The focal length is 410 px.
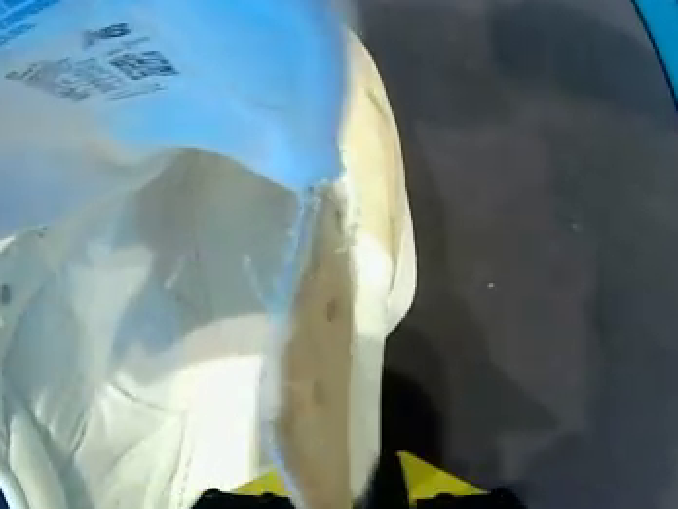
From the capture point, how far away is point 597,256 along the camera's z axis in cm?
16.9

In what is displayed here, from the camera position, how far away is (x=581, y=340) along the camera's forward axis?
15.6 cm

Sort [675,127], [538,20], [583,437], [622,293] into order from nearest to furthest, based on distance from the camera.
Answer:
[583,437] → [622,293] → [675,127] → [538,20]

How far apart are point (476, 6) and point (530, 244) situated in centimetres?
17.4

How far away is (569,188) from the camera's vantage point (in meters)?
0.181

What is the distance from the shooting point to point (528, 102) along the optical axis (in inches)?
7.86

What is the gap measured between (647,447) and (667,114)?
21.2 centimetres

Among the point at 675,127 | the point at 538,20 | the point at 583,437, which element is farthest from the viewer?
the point at 538,20

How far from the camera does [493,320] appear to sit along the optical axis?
0.530 ft

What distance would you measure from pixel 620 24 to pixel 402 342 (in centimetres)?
30.4

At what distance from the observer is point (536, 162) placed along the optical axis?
186 millimetres

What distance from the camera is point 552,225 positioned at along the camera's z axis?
0.573 feet

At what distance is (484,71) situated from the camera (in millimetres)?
208

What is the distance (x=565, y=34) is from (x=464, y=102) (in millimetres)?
117

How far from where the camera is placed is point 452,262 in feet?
0.561

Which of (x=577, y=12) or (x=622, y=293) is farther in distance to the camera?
(x=577, y=12)

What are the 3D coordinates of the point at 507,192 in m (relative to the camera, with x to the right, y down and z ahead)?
(0.079, -0.031, 0.181)

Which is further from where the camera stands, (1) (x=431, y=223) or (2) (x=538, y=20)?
(2) (x=538, y=20)

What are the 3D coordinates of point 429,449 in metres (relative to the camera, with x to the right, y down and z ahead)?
(0.036, 0.076, 0.146)

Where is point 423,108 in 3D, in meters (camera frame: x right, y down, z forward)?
(0.042, -0.076, 0.199)

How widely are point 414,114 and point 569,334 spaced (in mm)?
129

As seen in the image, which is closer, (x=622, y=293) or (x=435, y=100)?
(x=622, y=293)

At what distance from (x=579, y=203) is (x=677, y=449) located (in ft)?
0.445
